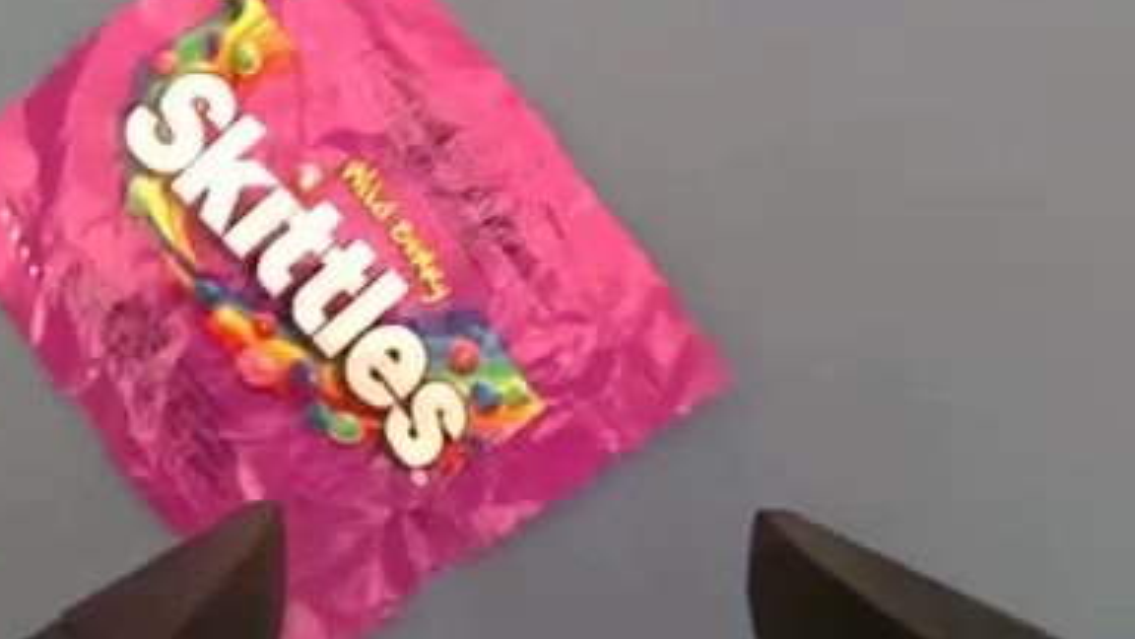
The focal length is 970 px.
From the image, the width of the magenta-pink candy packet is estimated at 7 cm.
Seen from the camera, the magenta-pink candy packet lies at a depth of 13 cm.
